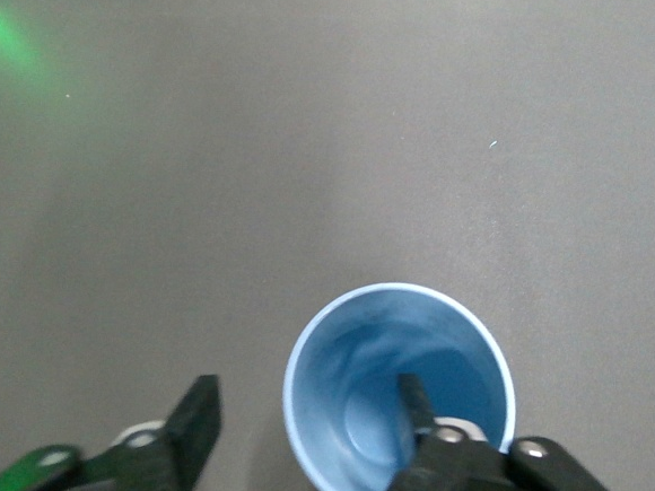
- How far is the surface at [147, 124] from me, looking through this camera?
- I'd estimate 35.4cm.
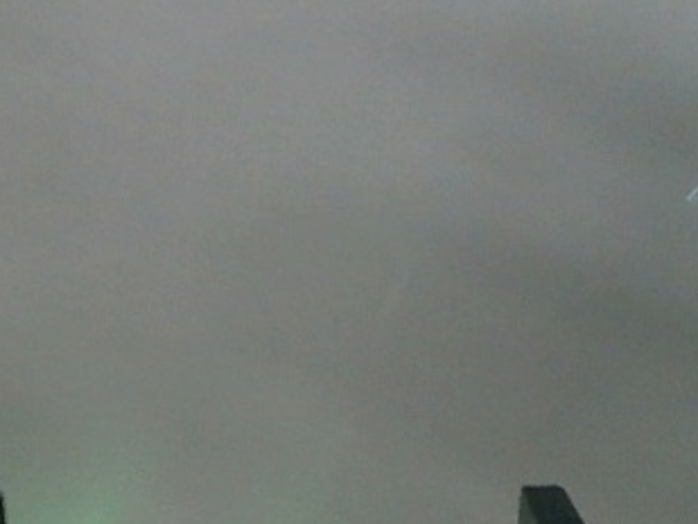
- How far is the surface at [163, 177] from me, looking through this camera?
- I'd estimate 56.2cm.
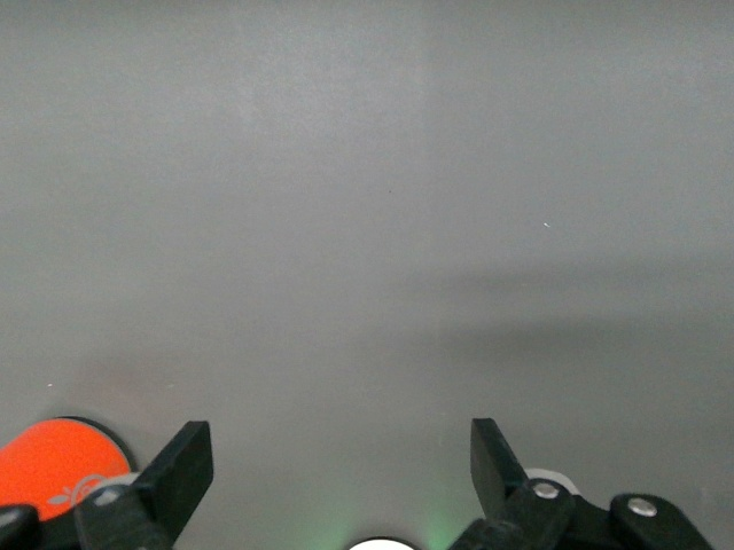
- How far is the surface at [158, 183] from me, looking through this camera?
- I'd estimate 55.9cm.
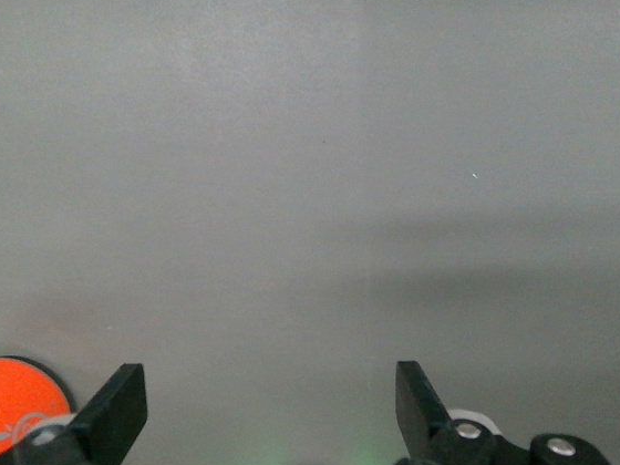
- How far is the surface at [75, 3] from me, looking through this camera?
- I'd estimate 50.9cm.
